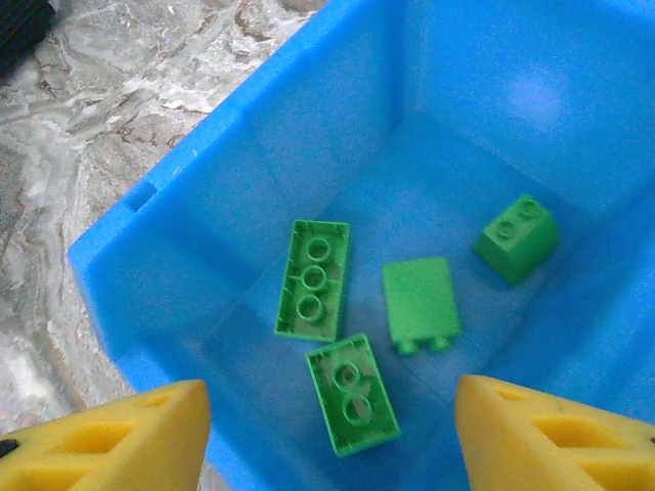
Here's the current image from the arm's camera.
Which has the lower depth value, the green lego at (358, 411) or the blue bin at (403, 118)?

The green lego.

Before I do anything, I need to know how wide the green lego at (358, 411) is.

3.1 cm.

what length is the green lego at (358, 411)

4.8 cm.

